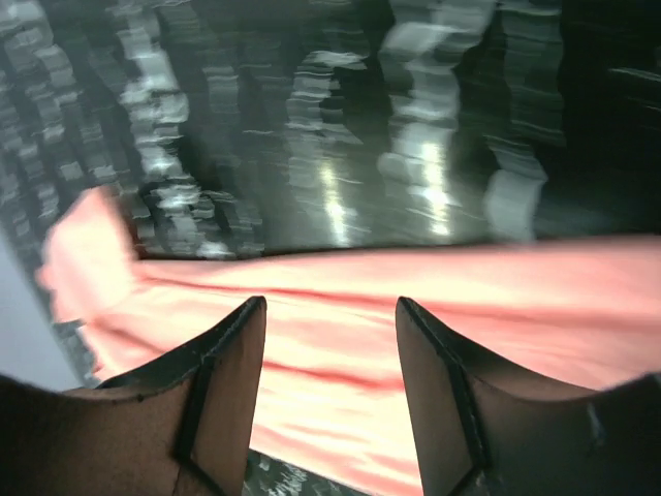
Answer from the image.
Input: In the left-right direction, how far is the salmon-pink soft cloth t-shirt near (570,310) from the fingers (cm)? Format: JSON Use signs: + is left.
Output: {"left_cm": -10.7}
Input: How far forward, along the gripper's axis, is the salmon-pink soft cloth t-shirt from the tips of the jaws (cm)? Format: JSON
Output: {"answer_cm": 1.4}
